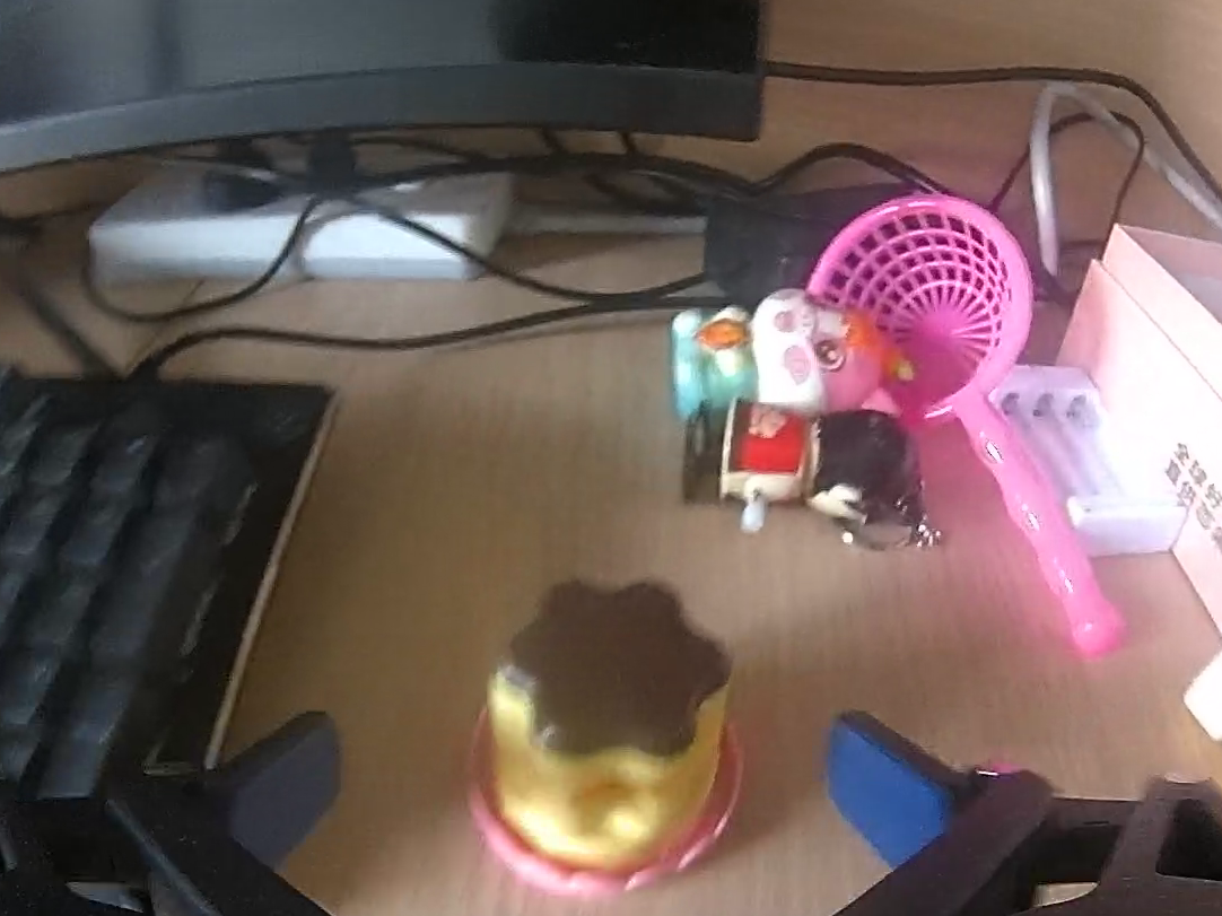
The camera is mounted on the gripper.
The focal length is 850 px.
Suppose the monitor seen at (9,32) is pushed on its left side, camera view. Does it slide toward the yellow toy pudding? yes
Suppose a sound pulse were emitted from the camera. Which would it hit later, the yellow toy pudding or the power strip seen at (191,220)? the power strip
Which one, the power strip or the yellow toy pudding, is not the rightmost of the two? the power strip
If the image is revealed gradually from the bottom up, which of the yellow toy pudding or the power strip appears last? the power strip
